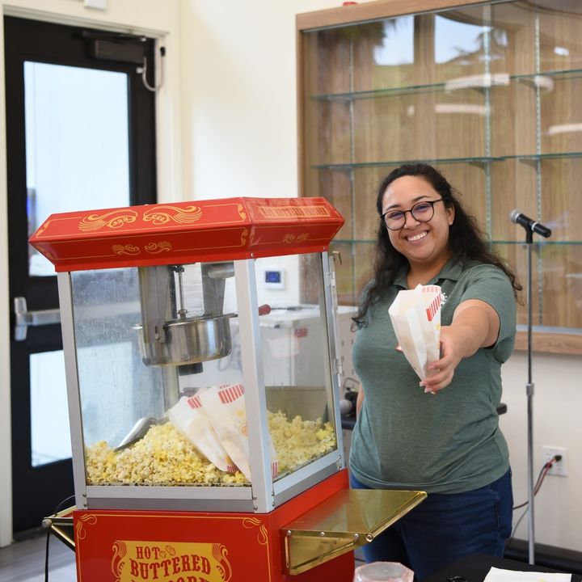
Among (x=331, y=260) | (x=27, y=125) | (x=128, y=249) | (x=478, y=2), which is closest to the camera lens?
(x=128, y=249)

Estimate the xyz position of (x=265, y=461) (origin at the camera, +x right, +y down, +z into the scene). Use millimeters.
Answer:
(-42, 282, 1428)

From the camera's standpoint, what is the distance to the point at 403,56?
11.8 ft

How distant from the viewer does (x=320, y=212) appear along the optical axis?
1.65 meters

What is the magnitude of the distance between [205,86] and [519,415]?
7.21 feet

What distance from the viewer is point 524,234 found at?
10.9 feet

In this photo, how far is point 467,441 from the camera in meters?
1.83

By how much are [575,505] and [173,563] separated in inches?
84.7

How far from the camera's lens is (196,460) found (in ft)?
4.91

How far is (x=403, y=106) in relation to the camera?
3.61 m

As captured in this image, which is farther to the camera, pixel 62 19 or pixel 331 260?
pixel 62 19

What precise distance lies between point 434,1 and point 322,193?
3.10ft

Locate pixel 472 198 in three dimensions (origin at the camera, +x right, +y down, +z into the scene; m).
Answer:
(0.73, -0.37, 3.44)

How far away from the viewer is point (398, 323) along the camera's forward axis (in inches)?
55.2

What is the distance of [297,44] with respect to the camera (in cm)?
371

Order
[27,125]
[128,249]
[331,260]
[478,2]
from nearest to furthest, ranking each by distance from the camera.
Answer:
[128,249] → [331,260] → [478,2] → [27,125]

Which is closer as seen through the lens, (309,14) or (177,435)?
(177,435)

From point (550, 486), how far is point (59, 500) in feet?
7.20

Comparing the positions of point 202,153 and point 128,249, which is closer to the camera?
point 128,249

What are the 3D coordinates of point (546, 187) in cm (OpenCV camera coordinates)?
(97, -39, 327)

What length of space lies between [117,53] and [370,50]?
128cm

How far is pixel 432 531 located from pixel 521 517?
1.60 metres

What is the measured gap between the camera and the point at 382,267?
80.6 inches
